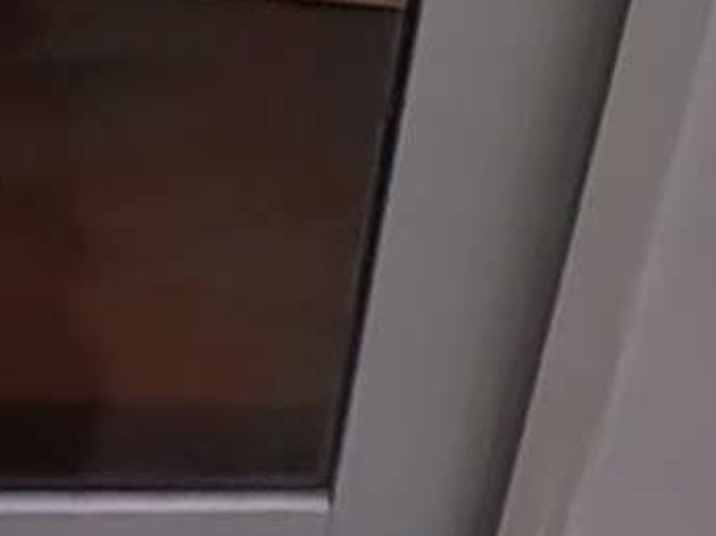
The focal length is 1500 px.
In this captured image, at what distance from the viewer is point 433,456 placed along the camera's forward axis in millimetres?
529

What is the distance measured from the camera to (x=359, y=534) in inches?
21.13

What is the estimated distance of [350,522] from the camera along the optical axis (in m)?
0.533

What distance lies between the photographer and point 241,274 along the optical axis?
1.804 meters

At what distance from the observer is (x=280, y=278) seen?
71.20 inches

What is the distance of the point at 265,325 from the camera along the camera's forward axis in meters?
1.842

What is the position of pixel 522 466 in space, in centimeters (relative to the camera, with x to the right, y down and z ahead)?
(5.6, 6.7, 50.8)

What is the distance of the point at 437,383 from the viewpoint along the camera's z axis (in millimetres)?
520

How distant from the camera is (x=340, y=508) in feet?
1.735

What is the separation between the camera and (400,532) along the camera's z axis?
0.540m
